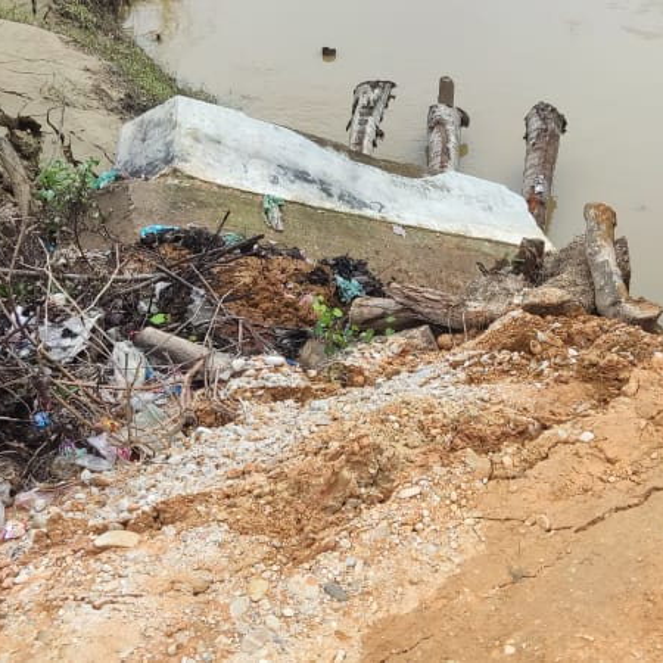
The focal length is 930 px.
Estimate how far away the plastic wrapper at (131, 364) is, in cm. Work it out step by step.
Opposite edges: (128, 341), (128, 388)
True size ≈ 20.0 cm
Apparent size = 388 − 341 = 47 px
Distance = focal length × true size ÷ apparent size = 930 × 20.0 ÷ 47 = 395.7 cm
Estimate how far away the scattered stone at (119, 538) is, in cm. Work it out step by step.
Opposite edges: (92, 540), (141, 539)
True size ≈ 14.6 cm
Apparent size = √((141 − 92)² + (540 − 539)²) = 49 px
Distance = focal length × true size ÷ apparent size = 930 × 14.6 ÷ 49 = 277.1 cm
